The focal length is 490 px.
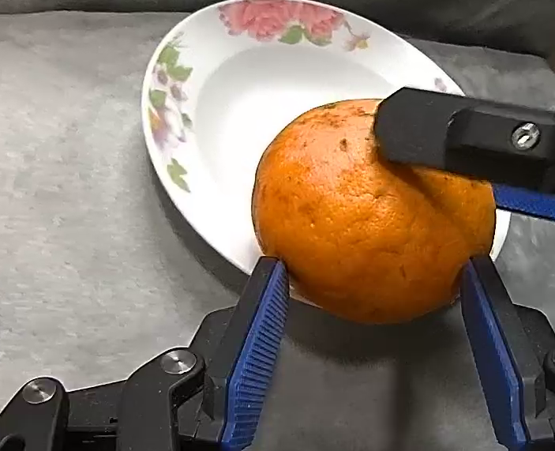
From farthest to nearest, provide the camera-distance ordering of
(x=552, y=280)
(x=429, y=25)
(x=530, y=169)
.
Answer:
1. (x=429, y=25)
2. (x=552, y=280)
3. (x=530, y=169)

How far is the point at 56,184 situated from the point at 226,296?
81mm

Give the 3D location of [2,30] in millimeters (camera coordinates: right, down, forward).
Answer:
(-148, -90, 209)

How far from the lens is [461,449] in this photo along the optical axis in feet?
0.555

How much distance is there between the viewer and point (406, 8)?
1.010ft

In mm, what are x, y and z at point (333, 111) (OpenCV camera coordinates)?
(15, -32, 133)

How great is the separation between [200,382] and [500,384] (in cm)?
5.5

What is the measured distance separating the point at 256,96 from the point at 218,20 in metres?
0.042

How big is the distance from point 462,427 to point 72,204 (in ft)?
0.578

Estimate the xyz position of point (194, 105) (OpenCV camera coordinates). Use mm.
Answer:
(-37, -50, 203)

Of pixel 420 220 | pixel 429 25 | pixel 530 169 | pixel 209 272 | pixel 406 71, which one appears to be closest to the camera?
pixel 530 169

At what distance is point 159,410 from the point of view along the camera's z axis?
3.02 inches

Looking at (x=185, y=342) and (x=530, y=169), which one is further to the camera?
(x=185, y=342)

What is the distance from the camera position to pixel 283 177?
0.422ft

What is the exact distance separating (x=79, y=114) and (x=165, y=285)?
0.286 ft

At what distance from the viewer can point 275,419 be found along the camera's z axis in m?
0.161

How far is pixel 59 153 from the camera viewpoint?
189 mm

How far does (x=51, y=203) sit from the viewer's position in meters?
0.178

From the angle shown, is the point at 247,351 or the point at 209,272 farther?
the point at 209,272

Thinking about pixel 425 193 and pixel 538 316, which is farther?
pixel 425 193

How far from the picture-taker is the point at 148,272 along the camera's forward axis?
17.8 centimetres

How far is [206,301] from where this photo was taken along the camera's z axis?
0.179 meters

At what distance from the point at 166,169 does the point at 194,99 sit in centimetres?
5.1
